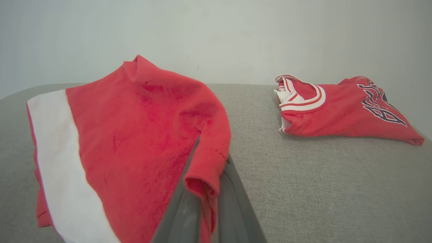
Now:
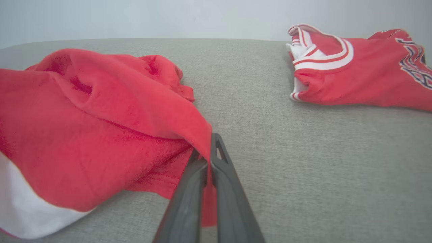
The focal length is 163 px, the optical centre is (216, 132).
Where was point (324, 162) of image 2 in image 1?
[307, 180]
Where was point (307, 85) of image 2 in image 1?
[291, 122]
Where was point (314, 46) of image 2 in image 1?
[295, 92]
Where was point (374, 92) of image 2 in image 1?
[341, 126]
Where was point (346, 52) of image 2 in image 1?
[319, 96]
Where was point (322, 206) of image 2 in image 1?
[307, 212]
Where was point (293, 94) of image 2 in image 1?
[281, 129]
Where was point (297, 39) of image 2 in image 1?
[283, 86]
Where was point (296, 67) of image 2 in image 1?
[282, 109]
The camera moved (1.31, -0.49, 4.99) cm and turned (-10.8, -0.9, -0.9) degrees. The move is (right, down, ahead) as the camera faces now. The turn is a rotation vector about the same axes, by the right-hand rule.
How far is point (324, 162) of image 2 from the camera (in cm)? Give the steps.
Same point in image 1: (307, 180)
Lens distortion: small
Without the rotation = (307, 180) rotated by (10.8, 0.9, 0.9) degrees = (306, 150)
Parallax in x = 306 - 324 = -18 px
Pixels from centre = 306 - 216 = 90 px
Depth = (focal length × move right - pixels from centre × move ahead) / parallax = (163 × 1.31 - 90 × 4.99) / (-18) = (213.53 - 449.1) / (-18) = -235.57 / (-18) = 13.1 cm
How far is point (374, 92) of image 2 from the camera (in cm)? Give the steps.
Same point in image 1: (341, 126)
Lens distortion: too large to triangulate
Depth by eye ≈ 16.0 cm
